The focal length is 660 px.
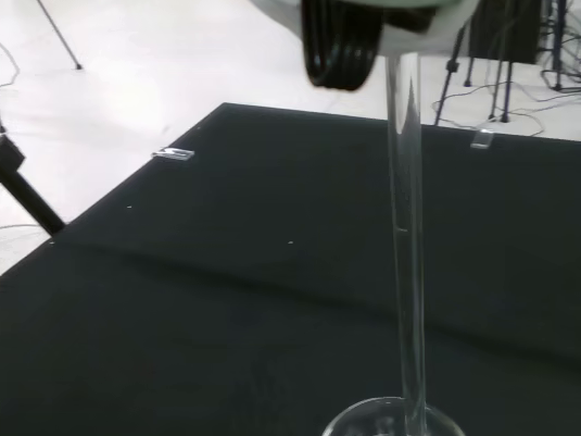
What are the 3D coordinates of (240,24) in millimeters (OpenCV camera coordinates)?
(-260, -1009, 3453)

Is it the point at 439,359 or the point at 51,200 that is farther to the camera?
the point at 51,200

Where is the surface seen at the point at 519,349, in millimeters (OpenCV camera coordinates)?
(162, 93, 473)

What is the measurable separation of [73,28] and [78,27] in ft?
0.095

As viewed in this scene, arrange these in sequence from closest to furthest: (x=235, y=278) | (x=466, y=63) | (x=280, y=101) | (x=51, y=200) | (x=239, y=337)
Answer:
(x=239, y=337) → (x=235, y=278) → (x=51, y=200) → (x=280, y=101) → (x=466, y=63)

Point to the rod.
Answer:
[409,251]

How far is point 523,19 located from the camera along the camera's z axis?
270.9 centimetres

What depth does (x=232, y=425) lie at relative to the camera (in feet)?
1.433

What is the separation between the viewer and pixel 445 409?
43.4 centimetres

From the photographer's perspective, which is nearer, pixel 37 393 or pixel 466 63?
pixel 37 393

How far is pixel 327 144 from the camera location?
762 mm

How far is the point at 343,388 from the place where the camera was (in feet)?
1.492

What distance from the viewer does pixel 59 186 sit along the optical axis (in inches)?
85.92

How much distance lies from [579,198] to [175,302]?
38.6cm

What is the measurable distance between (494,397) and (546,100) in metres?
2.311

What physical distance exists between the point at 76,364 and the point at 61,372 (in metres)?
0.011

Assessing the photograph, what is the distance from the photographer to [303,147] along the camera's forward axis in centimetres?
75.9

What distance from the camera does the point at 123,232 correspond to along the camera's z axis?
0.641 m
